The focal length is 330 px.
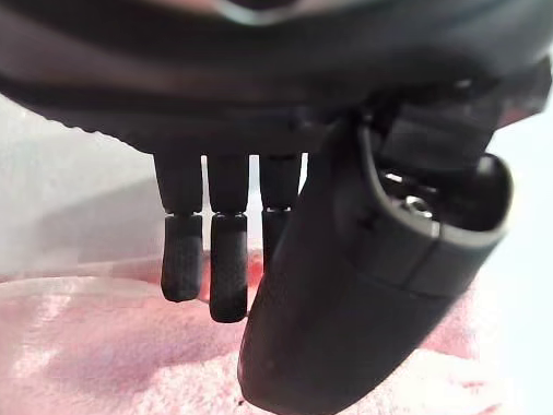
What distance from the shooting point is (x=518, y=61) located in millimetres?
50

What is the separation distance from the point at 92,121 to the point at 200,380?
11.8 cm

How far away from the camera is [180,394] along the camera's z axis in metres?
0.14

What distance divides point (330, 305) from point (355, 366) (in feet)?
0.05

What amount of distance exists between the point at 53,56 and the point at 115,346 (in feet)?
0.39

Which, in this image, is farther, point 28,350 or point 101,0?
point 28,350

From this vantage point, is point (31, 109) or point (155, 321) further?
point (155, 321)

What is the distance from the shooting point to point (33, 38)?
0.156ft

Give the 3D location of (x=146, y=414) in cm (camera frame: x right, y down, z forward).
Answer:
(-5.5, 8.8, 13.1)

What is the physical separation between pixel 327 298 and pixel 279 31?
43 millimetres

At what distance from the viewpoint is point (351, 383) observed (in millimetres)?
67

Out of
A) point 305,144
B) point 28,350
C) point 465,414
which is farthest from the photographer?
point 465,414

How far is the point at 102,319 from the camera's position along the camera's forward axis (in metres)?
0.13

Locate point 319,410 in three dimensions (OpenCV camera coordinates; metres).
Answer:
(0.010, 0.047, 0.075)

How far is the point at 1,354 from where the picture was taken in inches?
4.72

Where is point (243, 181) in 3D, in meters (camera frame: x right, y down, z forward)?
(-0.014, -0.010, 0.133)

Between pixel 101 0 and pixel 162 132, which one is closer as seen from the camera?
pixel 101 0

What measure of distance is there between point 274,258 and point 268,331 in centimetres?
1.6

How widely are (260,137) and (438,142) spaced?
29 mm

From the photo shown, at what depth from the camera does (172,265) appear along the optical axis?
0.424ft

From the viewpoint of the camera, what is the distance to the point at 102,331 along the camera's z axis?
129 millimetres

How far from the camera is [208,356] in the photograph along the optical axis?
0.456 feet

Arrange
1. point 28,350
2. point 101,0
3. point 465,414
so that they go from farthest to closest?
point 465,414 > point 28,350 > point 101,0
